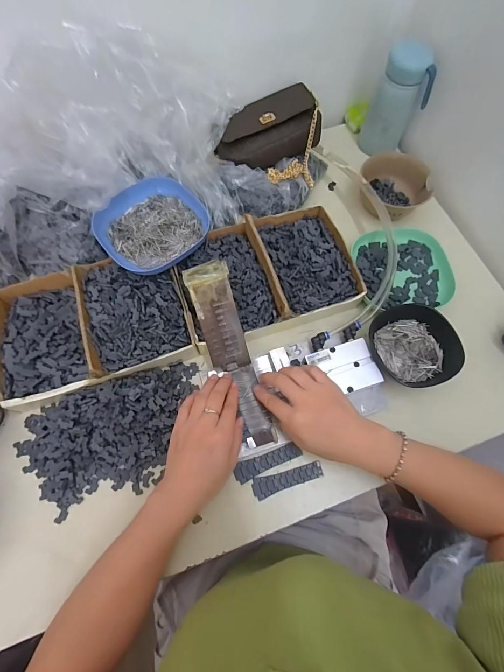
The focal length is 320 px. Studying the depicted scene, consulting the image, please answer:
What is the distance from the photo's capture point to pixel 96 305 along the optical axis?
1.347 feet

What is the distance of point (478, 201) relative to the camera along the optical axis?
0.507m

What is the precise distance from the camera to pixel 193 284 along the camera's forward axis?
384mm

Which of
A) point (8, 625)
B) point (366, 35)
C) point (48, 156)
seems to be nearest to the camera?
point (8, 625)

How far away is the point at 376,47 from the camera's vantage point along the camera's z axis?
50.4 cm

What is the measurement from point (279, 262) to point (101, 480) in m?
0.360

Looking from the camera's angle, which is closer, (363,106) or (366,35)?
(366,35)

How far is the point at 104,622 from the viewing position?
288 millimetres

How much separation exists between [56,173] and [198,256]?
0.223 metres

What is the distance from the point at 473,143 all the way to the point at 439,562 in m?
0.726

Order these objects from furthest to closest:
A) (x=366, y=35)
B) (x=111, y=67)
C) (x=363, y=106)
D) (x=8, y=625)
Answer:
1. (x=363, y=106)
2. (x=366, y=35)
3. (x=111, y=67)
4. (x=8, y=625)

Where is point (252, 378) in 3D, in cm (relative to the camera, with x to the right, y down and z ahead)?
(0.0, 5.5, 40.7)

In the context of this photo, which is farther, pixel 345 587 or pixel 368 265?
pixel 368 265

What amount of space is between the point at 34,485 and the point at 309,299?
407mm

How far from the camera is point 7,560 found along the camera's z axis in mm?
349

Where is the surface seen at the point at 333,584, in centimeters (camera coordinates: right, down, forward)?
(7.2, 22.1, 28.1)

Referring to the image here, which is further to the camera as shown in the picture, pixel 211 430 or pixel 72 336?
pixel 72 336

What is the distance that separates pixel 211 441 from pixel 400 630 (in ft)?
0.705

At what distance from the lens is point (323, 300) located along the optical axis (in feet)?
1.442

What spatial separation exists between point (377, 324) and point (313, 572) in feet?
0.953

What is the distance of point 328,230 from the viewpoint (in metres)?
0.478

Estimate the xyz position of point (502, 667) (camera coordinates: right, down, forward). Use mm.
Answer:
(162, 215, 205)

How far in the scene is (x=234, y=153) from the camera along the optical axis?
49.7cm
